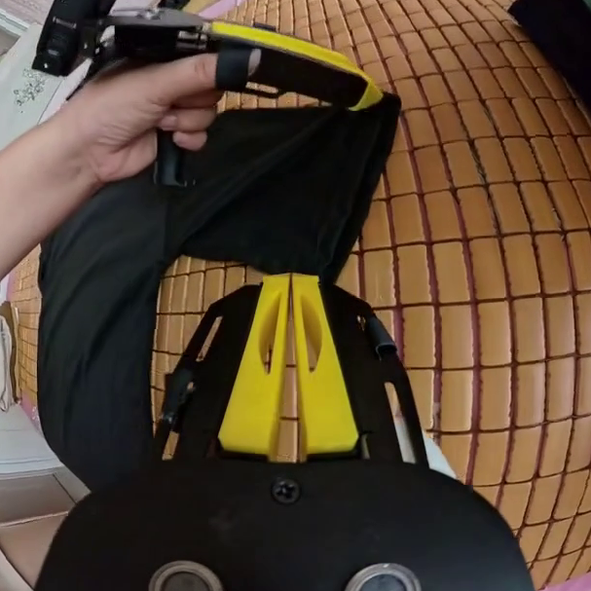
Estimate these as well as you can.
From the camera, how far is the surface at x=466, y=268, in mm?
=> The depth is 154mm.
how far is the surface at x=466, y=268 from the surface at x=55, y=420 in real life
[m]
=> The distance is about 0.663m.
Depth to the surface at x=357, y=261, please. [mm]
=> Maybe 186mm.
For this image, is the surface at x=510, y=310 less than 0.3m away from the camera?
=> yep
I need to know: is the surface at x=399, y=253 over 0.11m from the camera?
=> yep
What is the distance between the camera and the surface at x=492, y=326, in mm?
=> About 143mm.
